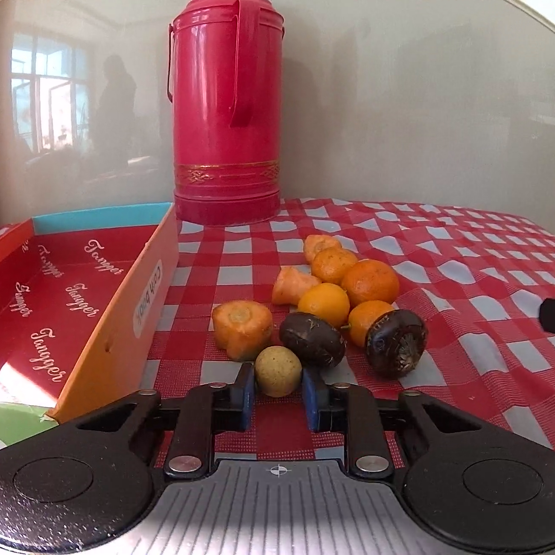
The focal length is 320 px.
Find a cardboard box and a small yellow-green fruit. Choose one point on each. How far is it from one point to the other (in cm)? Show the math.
Cardboard box: pixel (125, 324), depth ~ 15.1 cm
Small yellow-green fruit: pixel (278, 371), depth ~ 15.5 cm
Difference across the image ~ 8.2 cm
Depth difference = 15.5 - 15.1 = 0.4 cm
Total distance = sqrt(difference across the image**2 + depth difference**2) = sqrt(8.2**2 + 0.4**2) = 8.2 cm
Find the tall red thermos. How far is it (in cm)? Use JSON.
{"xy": [228, 115], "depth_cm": 31.5}
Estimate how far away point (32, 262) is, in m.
0.259
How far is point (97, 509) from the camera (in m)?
0.041
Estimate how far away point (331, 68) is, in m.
0.420
